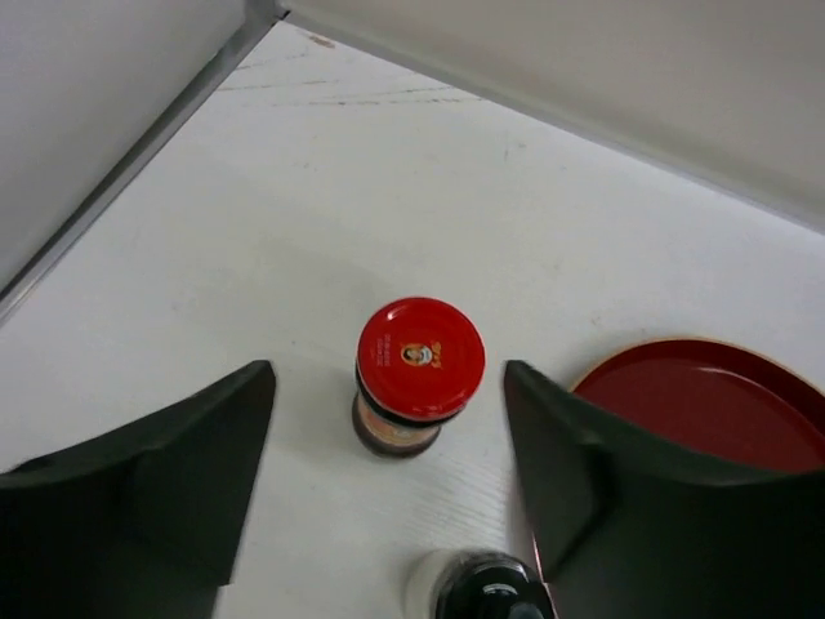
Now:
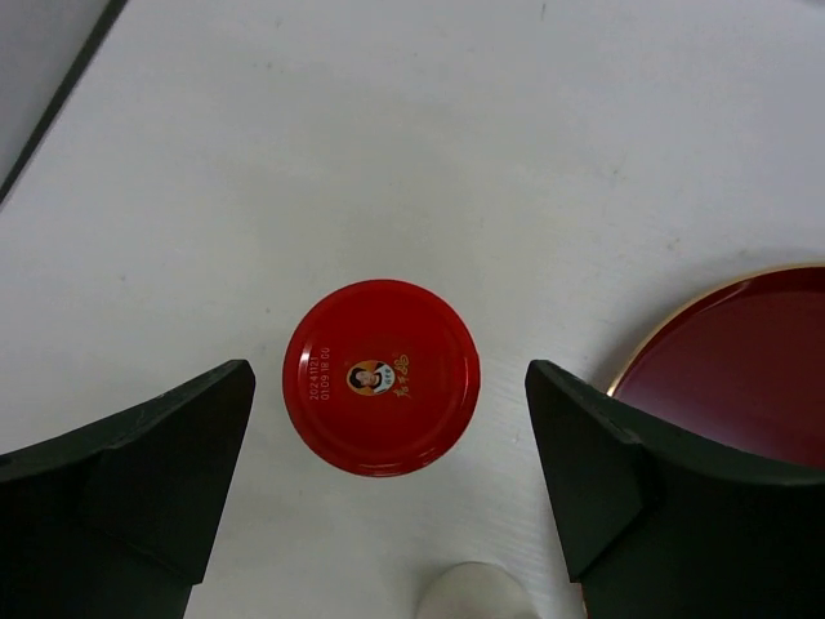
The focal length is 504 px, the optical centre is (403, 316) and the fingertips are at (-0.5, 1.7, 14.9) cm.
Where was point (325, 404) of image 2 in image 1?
[387, 369]
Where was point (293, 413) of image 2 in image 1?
[365, 373]
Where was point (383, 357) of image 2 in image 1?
[425, 343]
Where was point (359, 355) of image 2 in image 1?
[409, 340]
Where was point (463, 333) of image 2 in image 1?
[474, 334]
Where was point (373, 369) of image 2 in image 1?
[418, 349]
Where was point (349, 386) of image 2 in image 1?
[403, 358]
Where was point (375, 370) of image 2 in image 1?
[419, 350]
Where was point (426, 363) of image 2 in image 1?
[452, 349]
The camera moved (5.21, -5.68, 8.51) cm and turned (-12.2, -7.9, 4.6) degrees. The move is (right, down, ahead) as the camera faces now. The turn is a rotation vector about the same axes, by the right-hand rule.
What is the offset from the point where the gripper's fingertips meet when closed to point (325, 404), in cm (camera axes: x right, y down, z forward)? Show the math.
Same point in image 1: (387, 369)
Lens distortion: small
Without the rotation = (387, 369) rotated by (12.2, 7.9, -4.6) degrees = (457, 260)
Shift in y = 260 - 404 = -144 px
Pixels from centre = 260 - 316 = -56 px
Depth = (focal length * move down - pixels from centre * move ahead) / shift = (504 * (-5.68) - (-56) * 8.51) / (-144) = (-2862.72 - (-476.56)) / (-144) = -2386.16 / (-144) = 16.6 cm
Right of the camera = (x - centre x) * depth / focal length = (325 - 403) * 16.6 / 504 = -2.6 cm
Down from the camera = (y - centre y) * depth / focal length = (404 - 316) * 16.6 / 504 = 2.9 cm
Offset = (right, down, depth) - fingertips = (-2.6, 2.9, 16.6) - (-0.5, 1.7, 14.9) = (-2.1, 1.2, 1.7) cm
Is that point where the fingertips would close? no
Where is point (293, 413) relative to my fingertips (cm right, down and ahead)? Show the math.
Same point in image 1: (365, 373)
Lens distortion: small
Without the rotation = (365, 373) rotated by (12.2, 7.9, -4.6) degrees = (435, 265)
Shift in y = 265 - 413 = -148 px
Pixels from centre = 265 - 316 = -51 px
Depth = (focal length * move down - pixels from centre * move ahead) / shift = (504 * (-5.68) - (-51) * 8.51) / (-148) = (-2862.72 - (-434.01)) / (-148) = -2428.71 / (-148) = 16.4 cm
Right of the camera = (x - centre x) * depth / focal length = (293 - 403) * 16.4 / 504 = -3.6 cm
Down from the camera = (y - centre y) * depth / focal length = (413 - 316) * 16.4 / 504 = 3.2 cm
Offset = (right, down, depth) - fingertips = (-3.6, 3.2, 16.4) - (-0.5, 1.7, 14.9) = (-3.1, 1.5, 1.5) cm
Is that point where the fingertips would close? no
